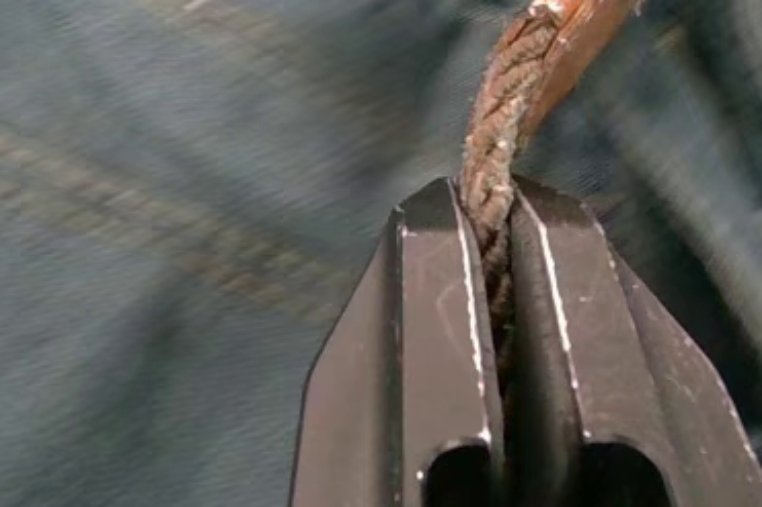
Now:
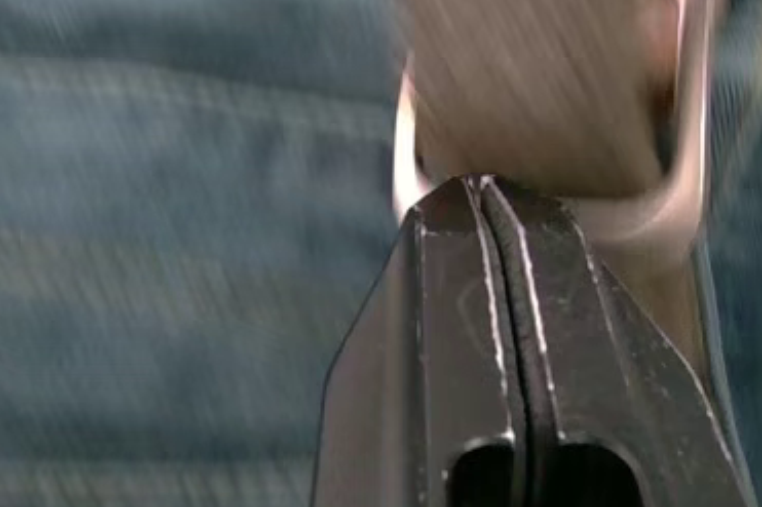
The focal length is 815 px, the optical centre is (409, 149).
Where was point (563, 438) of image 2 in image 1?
on the gripper
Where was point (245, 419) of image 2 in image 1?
hidden
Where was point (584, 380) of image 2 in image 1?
on the gripper
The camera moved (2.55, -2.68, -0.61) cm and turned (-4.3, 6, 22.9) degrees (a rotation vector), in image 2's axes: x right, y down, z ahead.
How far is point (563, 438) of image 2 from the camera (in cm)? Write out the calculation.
Same point in image 1: it moves with the camera, so can't triangulate
Depth ≈ 5.7 cm
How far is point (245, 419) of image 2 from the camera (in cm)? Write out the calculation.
Same point in image 1: hidden, so can't triangulate
Depth ≈ 13.6 cm
